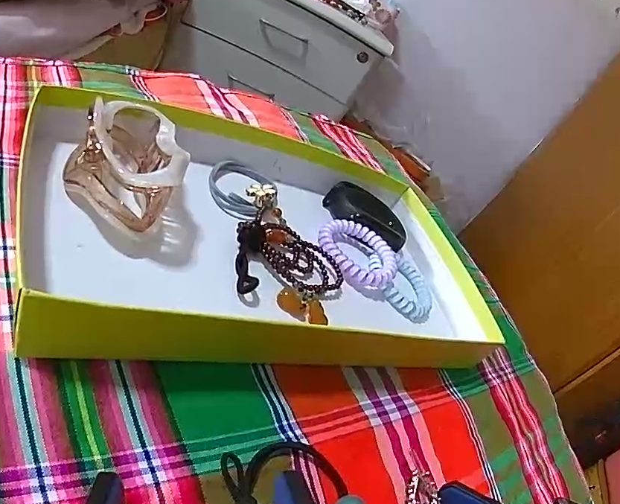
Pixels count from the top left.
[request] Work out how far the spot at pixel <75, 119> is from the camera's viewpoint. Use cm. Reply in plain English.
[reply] Looks like 22.0 centimetres.
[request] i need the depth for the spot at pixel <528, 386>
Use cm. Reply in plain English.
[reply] I'd say 34.5 centimetres.
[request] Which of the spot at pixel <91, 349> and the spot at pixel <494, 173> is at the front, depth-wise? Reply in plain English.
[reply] The closer one is the spot at pixel <91, 349>.
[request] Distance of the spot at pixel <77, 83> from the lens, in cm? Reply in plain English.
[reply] The depth is 26.6 centimetres.
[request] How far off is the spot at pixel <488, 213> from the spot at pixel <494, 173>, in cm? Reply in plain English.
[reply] 13.8 centimetres or so.
